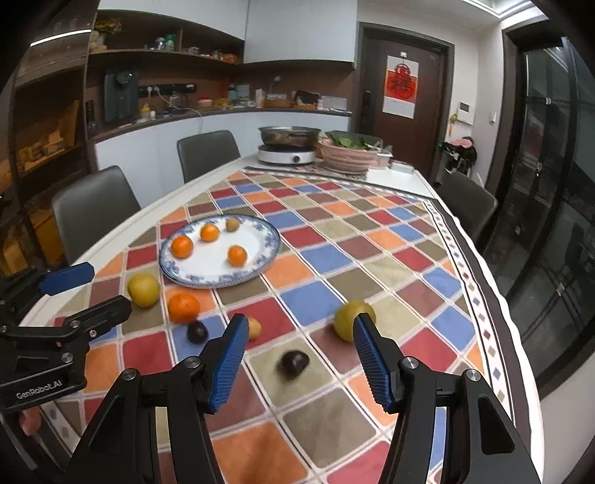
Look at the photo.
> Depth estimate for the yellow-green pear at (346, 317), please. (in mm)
237 mm
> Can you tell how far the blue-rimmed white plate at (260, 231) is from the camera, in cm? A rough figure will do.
43 cm
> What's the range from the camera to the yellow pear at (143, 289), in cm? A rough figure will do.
25 cm
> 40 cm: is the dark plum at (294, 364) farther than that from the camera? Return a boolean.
False
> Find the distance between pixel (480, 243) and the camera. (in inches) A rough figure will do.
63 in
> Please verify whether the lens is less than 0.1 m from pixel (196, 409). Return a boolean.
True
